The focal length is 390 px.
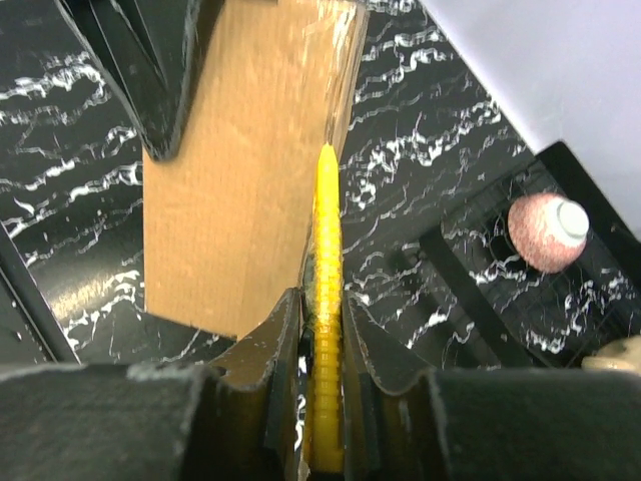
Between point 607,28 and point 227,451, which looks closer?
point 227,451

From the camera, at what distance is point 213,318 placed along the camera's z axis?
231 mm

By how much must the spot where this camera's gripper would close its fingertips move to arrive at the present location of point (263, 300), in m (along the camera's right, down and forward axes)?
(-0.032, 0.011, 0.070)

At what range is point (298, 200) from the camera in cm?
18.9

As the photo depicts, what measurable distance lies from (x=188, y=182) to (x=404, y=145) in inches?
17.11

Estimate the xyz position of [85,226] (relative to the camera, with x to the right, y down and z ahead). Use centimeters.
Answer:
(-25.1, -1.9, 40.9)

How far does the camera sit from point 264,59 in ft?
0.544

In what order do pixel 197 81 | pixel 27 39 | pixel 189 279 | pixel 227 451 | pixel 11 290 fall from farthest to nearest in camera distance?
pixel 27 39 > pixel 11 290 > pixel 189 279 > pixel 197 81 > pixel 227 451

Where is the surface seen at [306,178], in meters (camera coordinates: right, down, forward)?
(-0.008, -0.031, 0.183)

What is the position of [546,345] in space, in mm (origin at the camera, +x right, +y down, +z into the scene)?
(309, 140, 542)

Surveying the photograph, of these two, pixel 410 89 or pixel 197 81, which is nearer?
pixel 197 81

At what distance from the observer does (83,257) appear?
40.0cm

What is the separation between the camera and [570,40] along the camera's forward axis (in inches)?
21.72

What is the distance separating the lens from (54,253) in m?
0.393

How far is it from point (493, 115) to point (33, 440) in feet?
2.407

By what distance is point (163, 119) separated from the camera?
0.181 metres

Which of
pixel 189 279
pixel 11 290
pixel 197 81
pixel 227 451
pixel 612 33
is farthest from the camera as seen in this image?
pixel 612 33

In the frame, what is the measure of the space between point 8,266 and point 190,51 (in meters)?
0.344

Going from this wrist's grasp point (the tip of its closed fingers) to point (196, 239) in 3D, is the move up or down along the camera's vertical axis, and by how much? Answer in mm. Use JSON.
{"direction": "up", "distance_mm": 22}

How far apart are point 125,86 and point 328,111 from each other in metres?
0.094

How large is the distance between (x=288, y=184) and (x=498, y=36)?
2.019 feet

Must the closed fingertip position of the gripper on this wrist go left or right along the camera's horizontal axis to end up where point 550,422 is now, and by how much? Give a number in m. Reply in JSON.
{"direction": "right", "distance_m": 0.020}

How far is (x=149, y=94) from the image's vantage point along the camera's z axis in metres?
0.177

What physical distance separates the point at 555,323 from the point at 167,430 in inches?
25.12

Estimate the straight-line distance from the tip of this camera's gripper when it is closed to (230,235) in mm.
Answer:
78

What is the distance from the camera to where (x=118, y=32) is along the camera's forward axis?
166mm

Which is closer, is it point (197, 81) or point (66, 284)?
point (197, 81)
